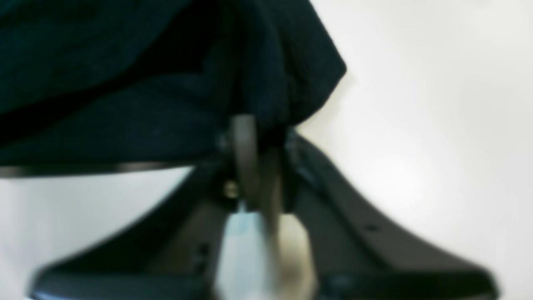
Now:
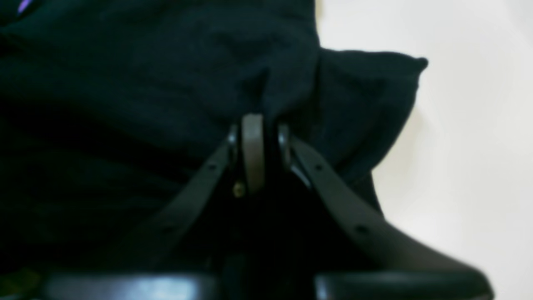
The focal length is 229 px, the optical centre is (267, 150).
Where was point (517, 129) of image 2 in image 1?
[450, 149]
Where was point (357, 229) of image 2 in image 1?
on the gripper
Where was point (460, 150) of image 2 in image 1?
[386, 206]
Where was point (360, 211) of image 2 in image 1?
on the gripper
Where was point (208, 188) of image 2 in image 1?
on the gripper
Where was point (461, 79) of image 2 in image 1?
[364, 111]
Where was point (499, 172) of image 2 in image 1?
[440, 214]
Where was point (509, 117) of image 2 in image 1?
[436, 138]
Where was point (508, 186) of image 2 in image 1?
[455, 227]
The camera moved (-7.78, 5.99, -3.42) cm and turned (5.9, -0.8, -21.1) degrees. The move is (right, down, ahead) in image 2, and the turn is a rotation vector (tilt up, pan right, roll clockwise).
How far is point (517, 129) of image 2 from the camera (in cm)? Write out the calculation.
Same point in image 1: (450, 149)
Lens distortion: too large to triangulate
Depth ≈ 14.9 cm
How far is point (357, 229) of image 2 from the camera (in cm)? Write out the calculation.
Same point in image 1: it moves with the camera, so can't triangulate
Depth ≈ 5.7 cm
